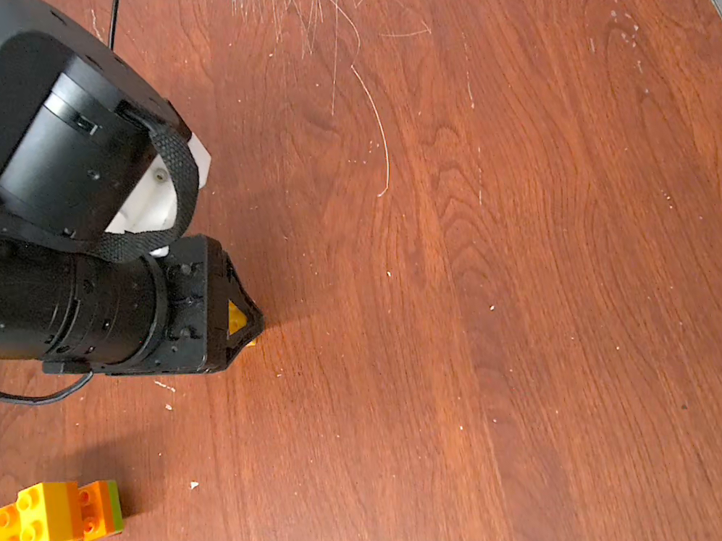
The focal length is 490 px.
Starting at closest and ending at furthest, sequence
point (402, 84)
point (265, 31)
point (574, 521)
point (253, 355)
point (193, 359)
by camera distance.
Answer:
point (193, 359) → point (574, 521) → point (253, 355) → point (402, 84) → point (265, 31)

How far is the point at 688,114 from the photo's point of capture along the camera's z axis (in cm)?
36.2

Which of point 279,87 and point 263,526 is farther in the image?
point 279,87

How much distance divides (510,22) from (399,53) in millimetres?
88

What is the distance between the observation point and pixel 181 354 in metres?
0.24

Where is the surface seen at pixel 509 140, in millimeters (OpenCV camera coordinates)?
(106, -86, 372)

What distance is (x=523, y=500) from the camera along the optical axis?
0.949ft

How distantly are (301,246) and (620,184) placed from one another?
0.735 feet

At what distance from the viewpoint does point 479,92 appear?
1.275 ft

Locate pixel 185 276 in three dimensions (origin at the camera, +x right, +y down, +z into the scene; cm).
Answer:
(-9.3, 0.4, 25.1)

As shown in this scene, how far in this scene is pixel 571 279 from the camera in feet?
1.09

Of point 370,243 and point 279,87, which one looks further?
point 279,87

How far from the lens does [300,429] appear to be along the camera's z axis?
319 mm

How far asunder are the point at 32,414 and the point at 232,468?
0.549 ft

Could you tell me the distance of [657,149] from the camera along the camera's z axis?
356 millimetres

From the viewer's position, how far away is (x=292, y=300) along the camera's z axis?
13.82 inches

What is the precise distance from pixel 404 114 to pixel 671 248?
8.03 inches

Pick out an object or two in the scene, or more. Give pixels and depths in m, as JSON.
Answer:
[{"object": "wooden table", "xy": [560, 267], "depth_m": 0.335}]
